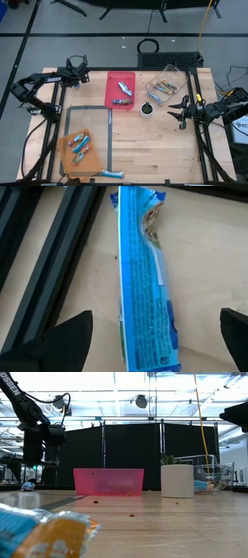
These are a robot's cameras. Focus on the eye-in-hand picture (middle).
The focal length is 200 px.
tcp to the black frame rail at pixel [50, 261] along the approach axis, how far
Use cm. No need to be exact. 4 centimetres
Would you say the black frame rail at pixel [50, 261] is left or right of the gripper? left
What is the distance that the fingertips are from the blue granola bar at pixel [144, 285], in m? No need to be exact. 0.02 metres
